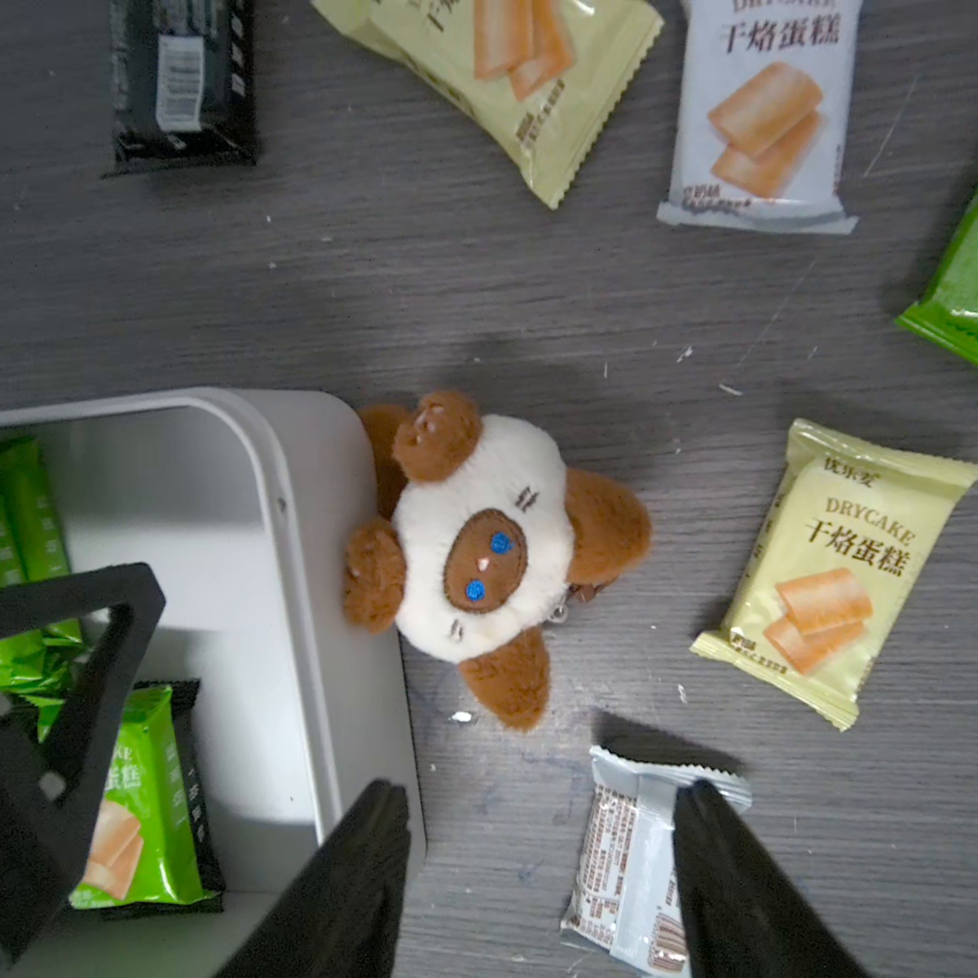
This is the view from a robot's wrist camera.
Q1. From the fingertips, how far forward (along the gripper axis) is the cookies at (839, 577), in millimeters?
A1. 76

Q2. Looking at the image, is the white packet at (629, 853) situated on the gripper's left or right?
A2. right

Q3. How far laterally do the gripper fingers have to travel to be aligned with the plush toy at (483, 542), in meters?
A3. 0.022 left

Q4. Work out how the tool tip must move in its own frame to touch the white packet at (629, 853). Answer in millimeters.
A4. 24 right / 99 down / 54 forward

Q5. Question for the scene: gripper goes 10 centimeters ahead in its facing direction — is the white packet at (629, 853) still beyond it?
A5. no

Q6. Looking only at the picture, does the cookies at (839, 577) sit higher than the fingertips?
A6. yes

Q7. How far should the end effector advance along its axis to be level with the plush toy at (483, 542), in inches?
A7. 2.8

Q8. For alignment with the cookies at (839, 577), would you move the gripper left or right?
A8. right

